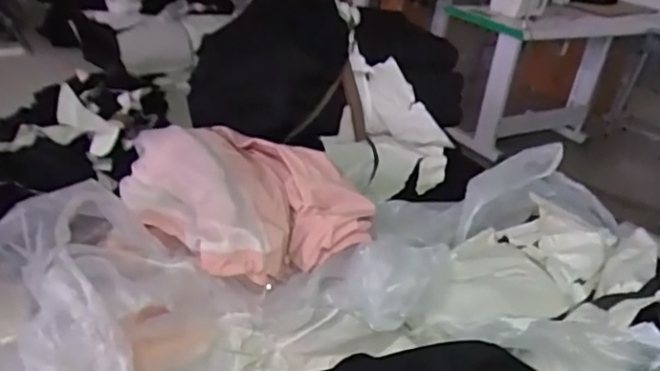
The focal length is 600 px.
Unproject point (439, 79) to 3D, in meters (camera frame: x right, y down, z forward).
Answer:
(0.188, -0.182, 1.040)

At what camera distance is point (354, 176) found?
1031 millimetres

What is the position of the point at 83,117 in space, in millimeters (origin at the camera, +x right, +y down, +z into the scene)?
(-347, -96, 852)

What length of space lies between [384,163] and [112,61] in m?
0.789

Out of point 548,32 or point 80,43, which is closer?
point 80,43

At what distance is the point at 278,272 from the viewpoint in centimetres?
73.4

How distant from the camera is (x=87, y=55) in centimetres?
155.1

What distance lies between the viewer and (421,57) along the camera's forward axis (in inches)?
43.45

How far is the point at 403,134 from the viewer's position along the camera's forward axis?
104.7cm

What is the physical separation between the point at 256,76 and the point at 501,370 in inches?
27.25

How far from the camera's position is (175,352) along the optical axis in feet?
2.266

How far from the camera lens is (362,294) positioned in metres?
0.709

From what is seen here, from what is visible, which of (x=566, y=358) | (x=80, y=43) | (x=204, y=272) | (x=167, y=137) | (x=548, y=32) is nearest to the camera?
(x=566, y=358)

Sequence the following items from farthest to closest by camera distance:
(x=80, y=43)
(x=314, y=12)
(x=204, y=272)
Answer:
(x=80, y=43) > (x=314, y=12) > (x=204, y=272)

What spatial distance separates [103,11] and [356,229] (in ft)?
3.718

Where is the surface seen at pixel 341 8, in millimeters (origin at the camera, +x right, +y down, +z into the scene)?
(20, -299, 1020)

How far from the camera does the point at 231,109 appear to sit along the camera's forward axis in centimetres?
106.5

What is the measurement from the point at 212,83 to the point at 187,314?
48.6 centimetres

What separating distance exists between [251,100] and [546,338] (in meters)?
0.637

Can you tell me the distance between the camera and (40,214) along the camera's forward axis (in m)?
0.679

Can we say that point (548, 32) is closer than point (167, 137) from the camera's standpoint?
No

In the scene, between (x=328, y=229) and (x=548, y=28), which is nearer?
(x=328, y=229)

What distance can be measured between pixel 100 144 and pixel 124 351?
0.353m
